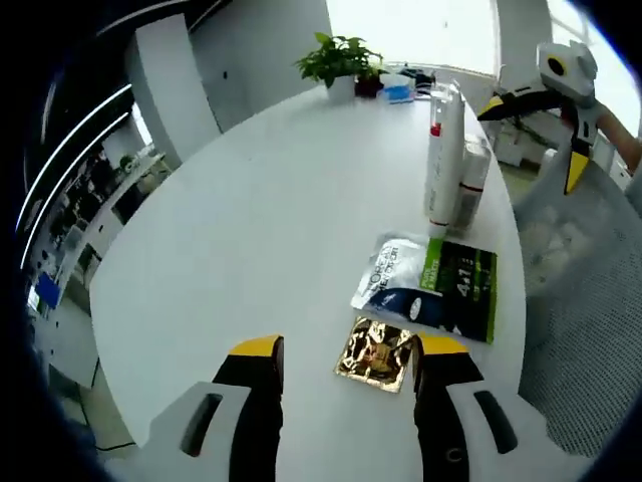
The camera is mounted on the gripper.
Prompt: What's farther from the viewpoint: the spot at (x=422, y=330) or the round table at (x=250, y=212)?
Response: round table at (x=250, y=212)

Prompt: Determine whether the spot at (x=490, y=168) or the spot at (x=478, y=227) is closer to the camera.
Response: spot at (x=478, y=227)

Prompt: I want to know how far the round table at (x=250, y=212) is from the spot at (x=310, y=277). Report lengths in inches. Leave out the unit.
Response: 7.5

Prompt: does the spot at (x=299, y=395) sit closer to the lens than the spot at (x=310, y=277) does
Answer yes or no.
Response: yes

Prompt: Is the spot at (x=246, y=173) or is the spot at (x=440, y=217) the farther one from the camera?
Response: spot at (x=246, y=173)

